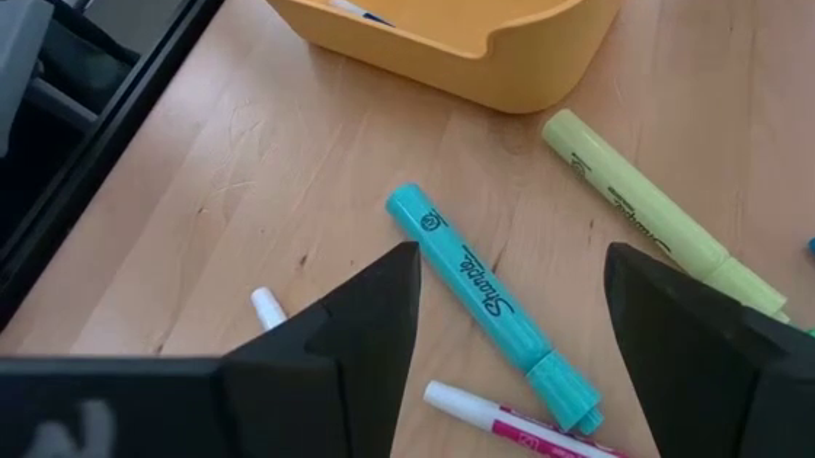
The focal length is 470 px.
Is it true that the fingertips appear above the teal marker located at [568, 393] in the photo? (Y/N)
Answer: Y.
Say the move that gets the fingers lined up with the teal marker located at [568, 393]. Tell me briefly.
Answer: Roughly 2.6cm to the right and 6.8cm down.
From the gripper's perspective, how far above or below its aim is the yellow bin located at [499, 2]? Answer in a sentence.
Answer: The yellow bin located at [499, 2] is 6.5cm up.
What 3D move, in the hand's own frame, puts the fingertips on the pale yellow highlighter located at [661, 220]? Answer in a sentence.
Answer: In the end effector's frame, the offset from the fingertips to the pale yellow highlighter located at [661, 220] is 6.8cm to the right, 2.0cm down and 7.9cm forward.
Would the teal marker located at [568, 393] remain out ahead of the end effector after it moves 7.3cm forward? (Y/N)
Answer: N.
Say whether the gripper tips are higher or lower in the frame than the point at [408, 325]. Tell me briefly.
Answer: In the frame, the gripper tips appear higher than the point at [408, 325].
